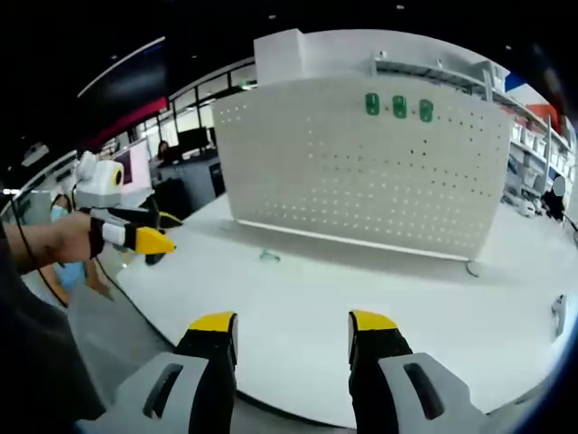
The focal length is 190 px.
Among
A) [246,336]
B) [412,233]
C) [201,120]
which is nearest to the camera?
[246,336]

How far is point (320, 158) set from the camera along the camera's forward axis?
37.7cm

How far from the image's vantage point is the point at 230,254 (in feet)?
1.469

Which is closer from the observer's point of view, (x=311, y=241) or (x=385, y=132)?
(x=385, y=132)

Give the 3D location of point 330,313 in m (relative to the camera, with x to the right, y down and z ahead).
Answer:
(0.062, 0.147, 0.290)

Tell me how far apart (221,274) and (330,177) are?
1.024ft

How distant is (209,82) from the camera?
3132mm

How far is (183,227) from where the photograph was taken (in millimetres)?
589

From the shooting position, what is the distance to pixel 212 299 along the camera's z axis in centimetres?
32.7

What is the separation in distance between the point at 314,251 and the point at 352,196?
0.493 feet

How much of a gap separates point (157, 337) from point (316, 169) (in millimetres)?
468

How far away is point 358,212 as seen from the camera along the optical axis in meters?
0.402

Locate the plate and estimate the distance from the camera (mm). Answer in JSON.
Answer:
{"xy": [361, 173], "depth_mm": 356}

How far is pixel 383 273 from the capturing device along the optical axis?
35.0 cm

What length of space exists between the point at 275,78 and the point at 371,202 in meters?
2.769

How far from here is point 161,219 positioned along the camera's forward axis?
0.249 m

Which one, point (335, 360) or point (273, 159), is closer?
point (335, 360)

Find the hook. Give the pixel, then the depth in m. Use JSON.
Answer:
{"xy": [269, 256], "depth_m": 0.433}

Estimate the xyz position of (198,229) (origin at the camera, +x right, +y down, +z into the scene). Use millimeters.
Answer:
(-306, 16, 570)
